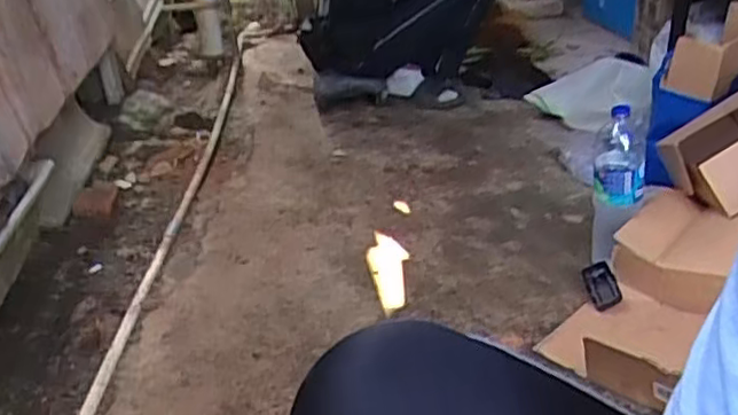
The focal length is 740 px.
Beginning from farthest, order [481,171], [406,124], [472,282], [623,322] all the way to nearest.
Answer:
[406,124] → [481,171] → [472,282] → [623,322]

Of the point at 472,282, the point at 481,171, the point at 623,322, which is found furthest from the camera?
the point at 481,171

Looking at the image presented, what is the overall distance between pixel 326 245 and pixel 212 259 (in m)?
0.221

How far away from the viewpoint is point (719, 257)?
3.736ft

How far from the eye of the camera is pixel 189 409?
1.089 m

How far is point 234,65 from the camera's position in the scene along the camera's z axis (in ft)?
7.743

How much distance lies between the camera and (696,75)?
53.58 inches

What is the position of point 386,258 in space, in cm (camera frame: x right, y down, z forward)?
(3.3, 9.5, 138.0)

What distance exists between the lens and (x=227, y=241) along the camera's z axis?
1480 millimetres

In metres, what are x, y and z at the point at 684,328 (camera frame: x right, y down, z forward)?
(0.488, 0.187, 1.151)

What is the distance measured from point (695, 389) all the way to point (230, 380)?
90.9 cm

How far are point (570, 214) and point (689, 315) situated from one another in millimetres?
338

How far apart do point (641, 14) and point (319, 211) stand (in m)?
1.185

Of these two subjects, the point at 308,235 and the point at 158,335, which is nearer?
the point at 158,335

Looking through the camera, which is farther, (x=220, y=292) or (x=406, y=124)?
(x=406, y=124)

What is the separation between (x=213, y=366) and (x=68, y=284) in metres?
0.386

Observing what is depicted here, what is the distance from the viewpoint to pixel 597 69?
1779 millimetres

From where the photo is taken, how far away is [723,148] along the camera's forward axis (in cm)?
113.8

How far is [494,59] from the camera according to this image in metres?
2.099

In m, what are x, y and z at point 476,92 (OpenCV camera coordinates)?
(0.286, -0.308, 1.988)

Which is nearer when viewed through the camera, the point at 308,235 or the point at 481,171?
the point at 308,235

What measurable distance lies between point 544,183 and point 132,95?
112.1 centimetres

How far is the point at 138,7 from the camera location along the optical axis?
2.407 meters
